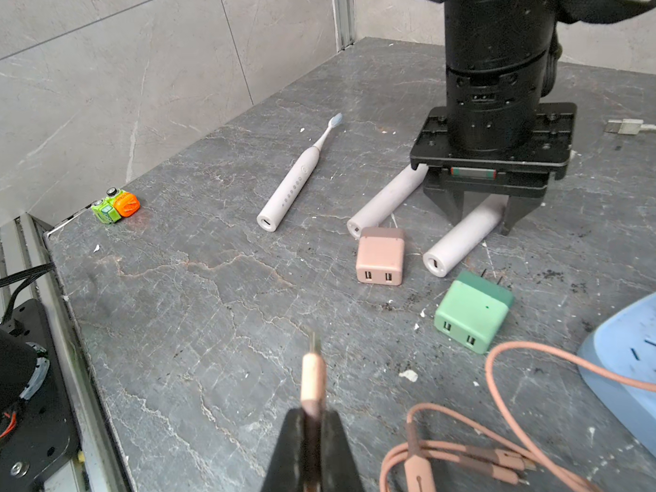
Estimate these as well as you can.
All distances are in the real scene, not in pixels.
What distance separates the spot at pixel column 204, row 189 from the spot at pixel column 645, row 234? 47 cm.
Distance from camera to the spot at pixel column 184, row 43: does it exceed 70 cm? No.
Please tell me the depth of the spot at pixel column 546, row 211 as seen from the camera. 31 cm.
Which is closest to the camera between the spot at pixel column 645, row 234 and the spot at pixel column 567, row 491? The spot at pixel column 567, row 491.
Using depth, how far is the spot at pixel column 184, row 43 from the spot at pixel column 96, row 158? 23 cm.
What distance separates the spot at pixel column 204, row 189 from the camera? 43 cm.
